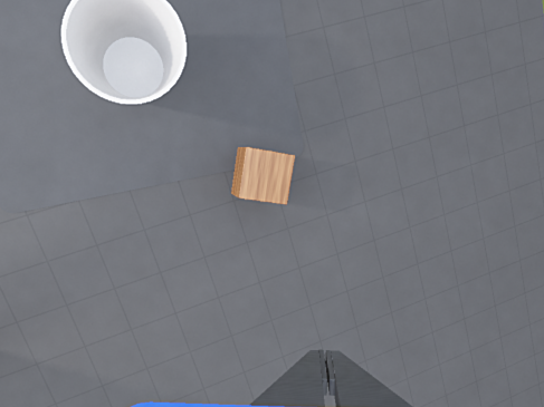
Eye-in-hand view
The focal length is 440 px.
- Estimate how far the cup at x=123, y=40 lies from the spot at x=126, y=292 in the physical scene.
Options: 26 centimeters | 8 centimeters | 14 centimeters
- 26 centimeters
- If I'm looking through this camera, how far away is the spot at x=533, y=171?
Options: 36 centimeters | 60 centimeters
- 60 centimeters
- Compute the norm of the vector from the block at x=263, y=175 to the spot at x=385, y=286.
Options: 23 centimeters | 39 centimeters | 65 centimeters
- 23 centimeters
- Does the spot at x=384, y=143 or the block at x=263, y=175 sit farther from the camera?
Options: the spot at x=384, y=143 | the block at x=263, y=175
- the spot at x=384, y=143
- I'm wondering how far the spot at x=533, y=171 is from the spot at x=467, y=163.
Options: 30 centimeters | 10 centimeters | 18 centimeters
- 10 centimeters
